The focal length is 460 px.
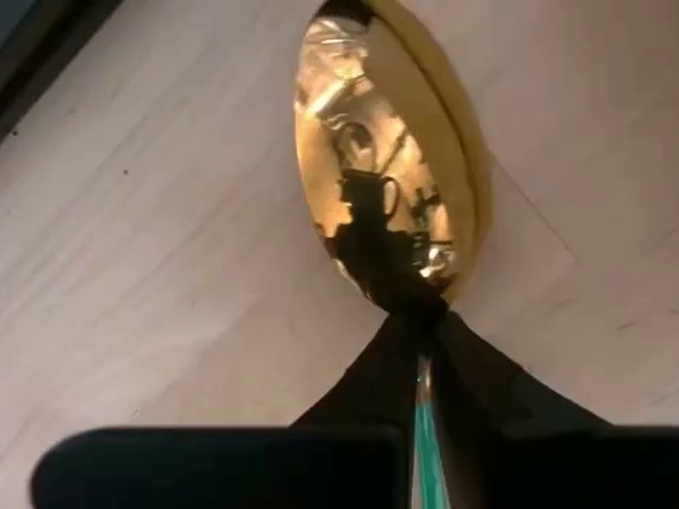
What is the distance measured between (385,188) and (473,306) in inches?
1.55

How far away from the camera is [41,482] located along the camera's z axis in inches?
1.51

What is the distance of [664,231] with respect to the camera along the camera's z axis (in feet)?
0.326

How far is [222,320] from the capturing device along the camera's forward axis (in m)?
0.110

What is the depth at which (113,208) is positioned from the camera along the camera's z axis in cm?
10.3

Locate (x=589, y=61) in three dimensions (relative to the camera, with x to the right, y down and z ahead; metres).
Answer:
(0.052, -0.040, 0.090)

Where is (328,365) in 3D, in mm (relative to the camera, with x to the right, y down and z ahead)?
(-2, 27, 112)

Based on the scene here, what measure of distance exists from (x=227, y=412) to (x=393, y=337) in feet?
0.174

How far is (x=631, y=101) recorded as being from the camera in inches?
3.61

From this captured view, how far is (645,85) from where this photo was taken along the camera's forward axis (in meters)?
0.091

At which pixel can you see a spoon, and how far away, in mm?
(385, 156), 86 mm

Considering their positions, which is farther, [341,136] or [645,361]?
[645,361]

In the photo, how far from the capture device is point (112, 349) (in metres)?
0.113

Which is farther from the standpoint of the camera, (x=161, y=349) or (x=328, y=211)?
(x=161, y=349)

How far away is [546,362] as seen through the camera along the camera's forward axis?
0.110 meters

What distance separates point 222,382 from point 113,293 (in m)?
0.033

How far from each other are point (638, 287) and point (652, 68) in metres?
0.049
